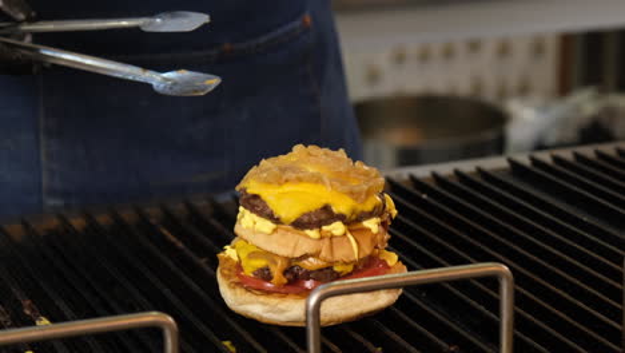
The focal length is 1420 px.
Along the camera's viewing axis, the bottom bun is 0.866 m out.
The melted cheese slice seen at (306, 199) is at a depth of 0.858 m.
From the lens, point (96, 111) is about 1.150 m away.
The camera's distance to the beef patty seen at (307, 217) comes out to 0.857 m.
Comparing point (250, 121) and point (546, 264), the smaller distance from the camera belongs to point (546, 264).
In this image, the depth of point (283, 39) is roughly 1.202 m.
